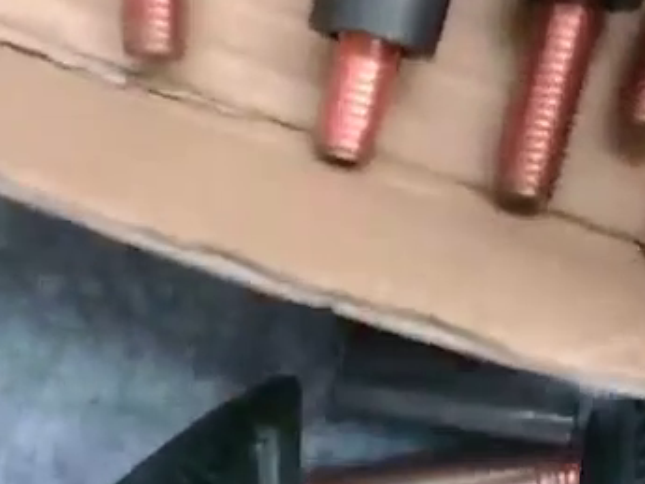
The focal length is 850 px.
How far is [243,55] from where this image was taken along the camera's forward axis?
0.122 m

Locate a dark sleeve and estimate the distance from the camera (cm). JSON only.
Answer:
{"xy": [449, 406], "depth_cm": 12.2}

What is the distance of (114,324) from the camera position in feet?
0.448

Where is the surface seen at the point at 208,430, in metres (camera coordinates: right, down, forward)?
(-0.015, 0.025, 0.112)

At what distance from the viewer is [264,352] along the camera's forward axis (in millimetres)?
132

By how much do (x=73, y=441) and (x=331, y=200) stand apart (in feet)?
0.219

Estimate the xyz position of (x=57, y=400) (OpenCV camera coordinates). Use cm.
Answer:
(-4.2, 2.5, 14.0)

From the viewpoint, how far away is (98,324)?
0.450 ft

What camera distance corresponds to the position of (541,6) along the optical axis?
0.356 ft

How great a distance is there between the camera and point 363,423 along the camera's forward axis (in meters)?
0.129

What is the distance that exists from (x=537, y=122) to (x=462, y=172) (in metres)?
0.016

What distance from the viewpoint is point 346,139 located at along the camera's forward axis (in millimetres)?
111

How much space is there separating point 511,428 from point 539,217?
0.102 feet

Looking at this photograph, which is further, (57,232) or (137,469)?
(57,232)

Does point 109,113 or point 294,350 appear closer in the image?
point 109,113

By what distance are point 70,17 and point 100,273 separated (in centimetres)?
3.9

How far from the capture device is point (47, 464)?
0.466 feet
